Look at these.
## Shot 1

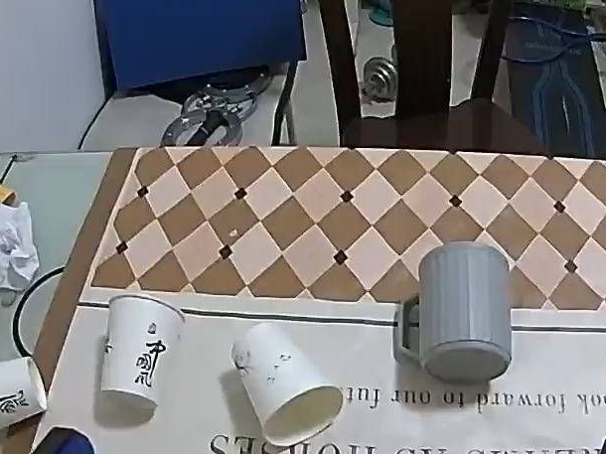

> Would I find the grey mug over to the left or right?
Right.
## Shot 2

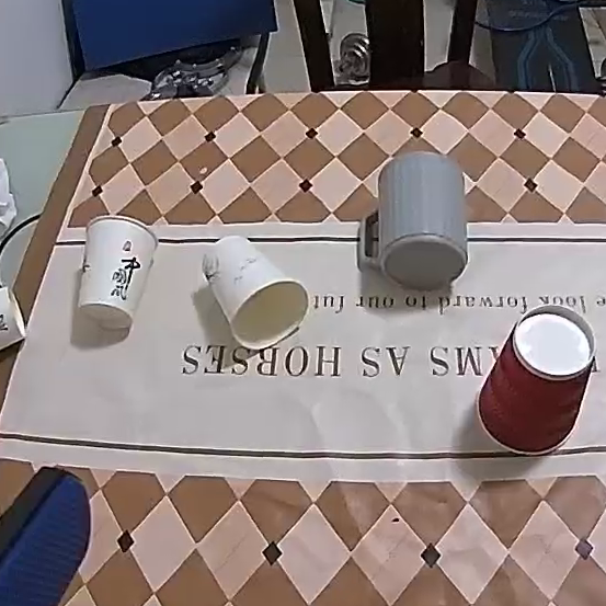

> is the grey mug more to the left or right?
Right.
